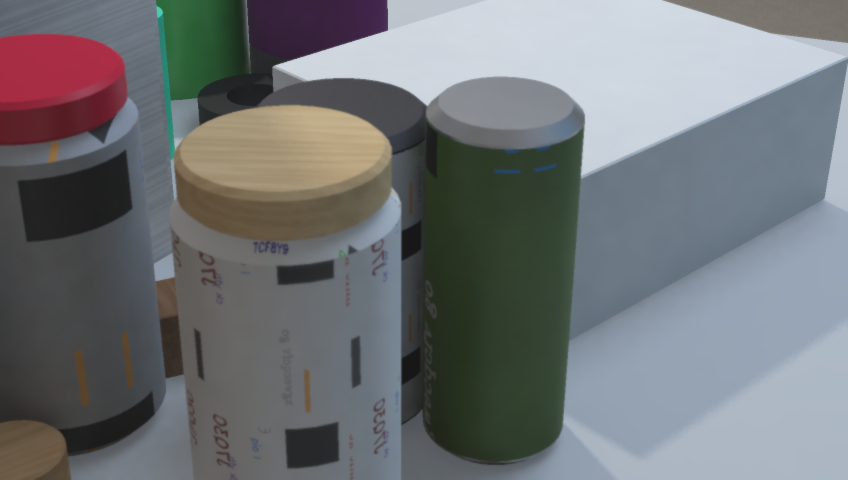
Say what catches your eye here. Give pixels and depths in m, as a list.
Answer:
- jar (289, 296): 0.364 m

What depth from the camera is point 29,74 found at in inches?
17.45

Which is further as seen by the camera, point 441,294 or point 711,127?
point 711,127

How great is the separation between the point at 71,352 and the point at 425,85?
216 millimetres

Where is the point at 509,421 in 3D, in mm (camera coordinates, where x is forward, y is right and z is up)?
(476, 30, -64)

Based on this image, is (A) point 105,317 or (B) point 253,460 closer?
(B) point 253,460

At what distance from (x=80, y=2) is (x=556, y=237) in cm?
22.2

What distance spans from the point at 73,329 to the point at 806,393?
283mm

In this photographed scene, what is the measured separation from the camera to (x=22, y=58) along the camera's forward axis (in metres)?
0.456

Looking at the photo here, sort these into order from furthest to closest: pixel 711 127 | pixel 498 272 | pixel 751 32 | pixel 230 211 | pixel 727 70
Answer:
1. pixel 751 32
2. pixel 727 70
3. pixel 711 127
4. pixel 498 272
5. pixel 230 211

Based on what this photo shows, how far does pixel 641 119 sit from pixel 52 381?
267mm

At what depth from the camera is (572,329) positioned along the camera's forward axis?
22.05 inches

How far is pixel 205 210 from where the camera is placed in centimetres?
36.2

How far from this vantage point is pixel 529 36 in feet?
2.173

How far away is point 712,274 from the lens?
2.010ft

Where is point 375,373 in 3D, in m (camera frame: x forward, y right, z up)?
(0.392, -0.014, -0.039)

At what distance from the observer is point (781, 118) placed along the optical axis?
61.8cm

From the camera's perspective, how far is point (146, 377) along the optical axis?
1.621ft
